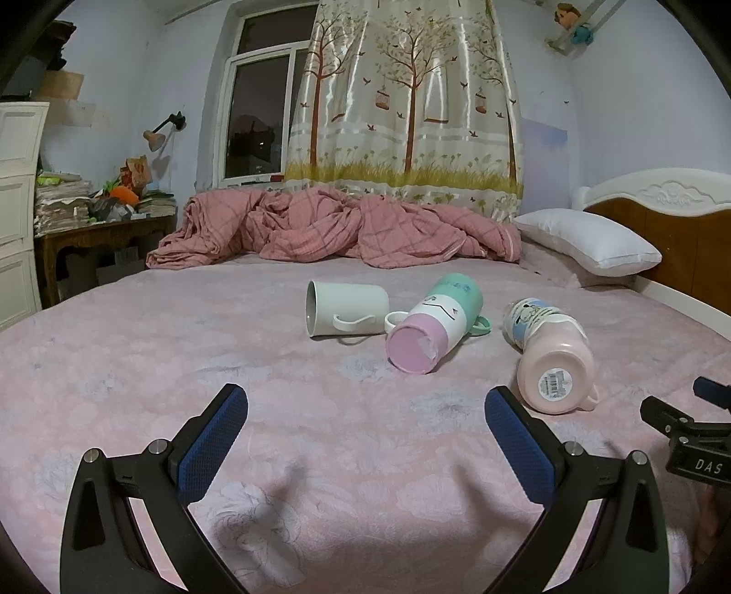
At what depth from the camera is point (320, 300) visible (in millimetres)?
368

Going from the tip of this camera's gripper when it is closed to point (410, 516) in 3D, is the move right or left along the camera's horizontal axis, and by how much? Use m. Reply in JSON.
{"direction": "right", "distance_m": 0.028}

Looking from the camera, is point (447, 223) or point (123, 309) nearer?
point (123, 309)

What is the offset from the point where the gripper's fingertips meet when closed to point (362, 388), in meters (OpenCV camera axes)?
(-0.001, 0.051, 0.148)

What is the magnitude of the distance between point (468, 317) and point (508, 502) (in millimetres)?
275

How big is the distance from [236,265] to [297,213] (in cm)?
32.6

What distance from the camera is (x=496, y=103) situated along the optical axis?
1.021 m

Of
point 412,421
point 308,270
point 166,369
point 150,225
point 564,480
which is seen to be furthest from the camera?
point 150,225

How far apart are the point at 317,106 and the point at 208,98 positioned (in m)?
0.821

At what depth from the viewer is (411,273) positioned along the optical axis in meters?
0.851

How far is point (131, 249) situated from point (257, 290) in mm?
1480

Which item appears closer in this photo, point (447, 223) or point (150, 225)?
point (447, 223)

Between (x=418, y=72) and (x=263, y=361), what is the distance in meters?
1.605

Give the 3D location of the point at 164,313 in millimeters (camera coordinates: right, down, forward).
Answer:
(-389, 17, 447)

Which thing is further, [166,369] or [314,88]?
[314,88]

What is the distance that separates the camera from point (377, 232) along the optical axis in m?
1.067

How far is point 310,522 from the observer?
12.3cm

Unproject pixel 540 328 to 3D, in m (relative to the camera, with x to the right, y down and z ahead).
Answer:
(0.191, 0.025, 0.261)

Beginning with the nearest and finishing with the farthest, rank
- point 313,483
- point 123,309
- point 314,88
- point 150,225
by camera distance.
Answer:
point 313,483
point 123,309
point 314,88
point 150,225

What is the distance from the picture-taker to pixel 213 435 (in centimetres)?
7.2

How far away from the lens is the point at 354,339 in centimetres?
39.5

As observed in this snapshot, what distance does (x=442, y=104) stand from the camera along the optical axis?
1.082 metres

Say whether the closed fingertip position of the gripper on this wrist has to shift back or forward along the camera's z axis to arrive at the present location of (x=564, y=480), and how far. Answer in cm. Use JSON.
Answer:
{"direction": "back", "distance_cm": 8.3}

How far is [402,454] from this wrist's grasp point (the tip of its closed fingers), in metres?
0.100

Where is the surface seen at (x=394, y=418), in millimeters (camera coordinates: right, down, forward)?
(27, 100, 232)

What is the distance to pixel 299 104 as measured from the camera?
3.773 ft

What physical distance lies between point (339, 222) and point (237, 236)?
1.382ft
